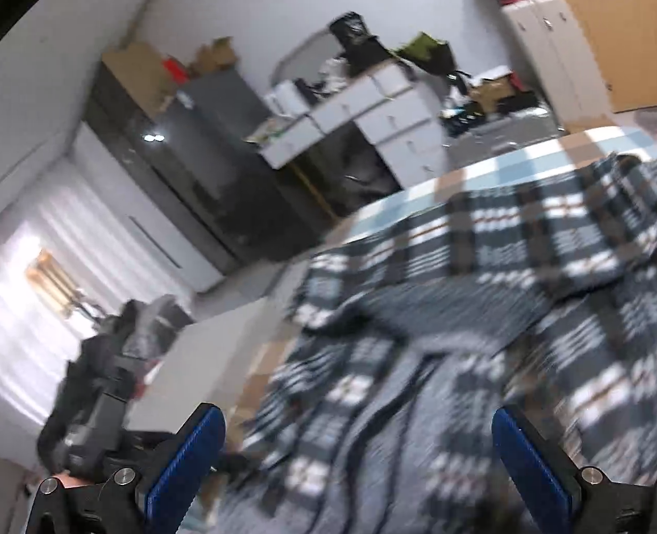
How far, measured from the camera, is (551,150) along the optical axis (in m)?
0.47

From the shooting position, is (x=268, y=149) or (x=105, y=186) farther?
(x=105, y=186)

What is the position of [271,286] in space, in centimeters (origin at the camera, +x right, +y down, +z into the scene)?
(-37.1, 12.5, 206.8)

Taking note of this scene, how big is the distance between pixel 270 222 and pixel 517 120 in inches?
61.98

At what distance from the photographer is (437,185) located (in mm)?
627

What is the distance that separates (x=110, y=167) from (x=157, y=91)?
978 mm

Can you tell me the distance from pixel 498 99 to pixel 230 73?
1.64 m

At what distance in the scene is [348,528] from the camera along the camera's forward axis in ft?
0.70

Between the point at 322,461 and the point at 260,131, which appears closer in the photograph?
the point at 322,461

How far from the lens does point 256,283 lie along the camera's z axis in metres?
2.29

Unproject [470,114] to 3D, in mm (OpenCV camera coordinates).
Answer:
(526, -614, 1052)

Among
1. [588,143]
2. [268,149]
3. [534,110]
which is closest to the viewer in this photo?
[588,143]

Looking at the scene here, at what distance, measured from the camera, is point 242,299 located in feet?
7.43

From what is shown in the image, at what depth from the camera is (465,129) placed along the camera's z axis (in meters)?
1.08

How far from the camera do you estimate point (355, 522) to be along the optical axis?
0.21 m

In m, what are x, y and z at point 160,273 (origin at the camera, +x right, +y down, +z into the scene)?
(-1.769, 0.014, 3.041)

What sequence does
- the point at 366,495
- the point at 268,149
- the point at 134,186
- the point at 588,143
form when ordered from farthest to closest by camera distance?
the point at 134,186, the point at 268,149, the point at 588,143, the point at 366,495

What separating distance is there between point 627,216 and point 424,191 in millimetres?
431

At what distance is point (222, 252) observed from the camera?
2.71 m

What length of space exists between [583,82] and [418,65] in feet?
2.52

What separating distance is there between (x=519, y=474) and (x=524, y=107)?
1292mm

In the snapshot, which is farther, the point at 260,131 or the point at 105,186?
the point at 105,186

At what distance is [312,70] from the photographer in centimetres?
170.0
